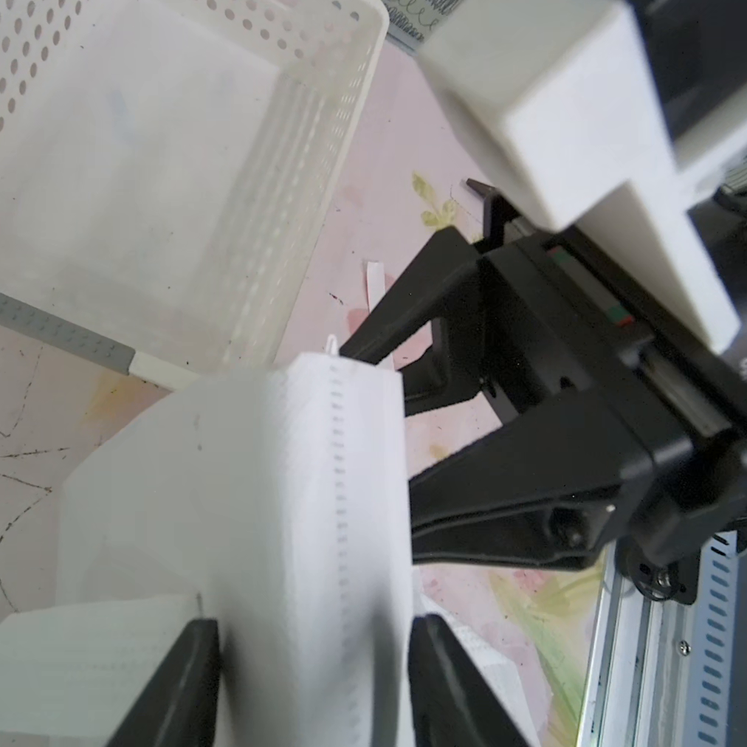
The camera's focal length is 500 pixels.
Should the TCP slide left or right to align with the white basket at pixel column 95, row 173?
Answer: To bring the tool in line with the white basket at pixel column 95, row 173, nudge it left.
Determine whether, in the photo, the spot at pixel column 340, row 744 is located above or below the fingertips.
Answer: The spot at pixel column 340, row 744 appears below the fingertips in the photo.
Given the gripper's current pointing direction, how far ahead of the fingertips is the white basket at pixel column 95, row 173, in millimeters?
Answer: The remaining forward travel before the fingers are even with the white basket at pixel column 95, row 173 is 301 millimeters.
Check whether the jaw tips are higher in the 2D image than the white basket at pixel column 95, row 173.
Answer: No.
